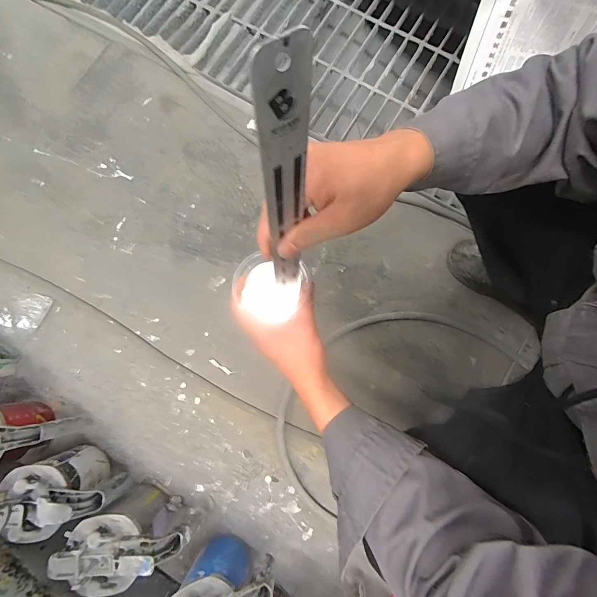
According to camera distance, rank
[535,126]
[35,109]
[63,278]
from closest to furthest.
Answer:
[535,126] < [63,278] < [35,109]

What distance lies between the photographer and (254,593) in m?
0.47

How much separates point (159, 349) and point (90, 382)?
0.515ft

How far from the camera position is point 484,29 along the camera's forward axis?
667 mm

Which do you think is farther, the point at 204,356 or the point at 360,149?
the point at 204,356

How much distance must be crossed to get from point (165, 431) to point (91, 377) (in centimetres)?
19.8

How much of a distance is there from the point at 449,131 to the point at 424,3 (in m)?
1.01

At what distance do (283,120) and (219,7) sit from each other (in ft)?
3.35

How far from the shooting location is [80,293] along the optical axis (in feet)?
2.32

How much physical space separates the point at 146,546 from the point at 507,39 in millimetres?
1135

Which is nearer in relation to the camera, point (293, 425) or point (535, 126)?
point (535, 126)

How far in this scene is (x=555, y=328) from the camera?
0.37 m

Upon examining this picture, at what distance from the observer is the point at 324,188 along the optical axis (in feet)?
0.77

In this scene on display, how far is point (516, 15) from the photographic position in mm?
631

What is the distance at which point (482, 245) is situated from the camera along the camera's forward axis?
588mm

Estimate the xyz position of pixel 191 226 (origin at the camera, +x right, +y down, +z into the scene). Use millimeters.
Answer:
(-247, -165, 740)

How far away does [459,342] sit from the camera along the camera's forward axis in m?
0.69

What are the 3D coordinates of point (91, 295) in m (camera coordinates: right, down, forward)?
(-0.456, -0.008, 0.706)

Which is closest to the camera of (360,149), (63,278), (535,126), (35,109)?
(360,149)

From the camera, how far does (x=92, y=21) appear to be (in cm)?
84.0

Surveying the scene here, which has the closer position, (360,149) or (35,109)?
(360,149)

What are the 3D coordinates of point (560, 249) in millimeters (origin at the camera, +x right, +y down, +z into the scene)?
(361, -67, 448)

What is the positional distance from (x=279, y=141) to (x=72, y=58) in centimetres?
102.3
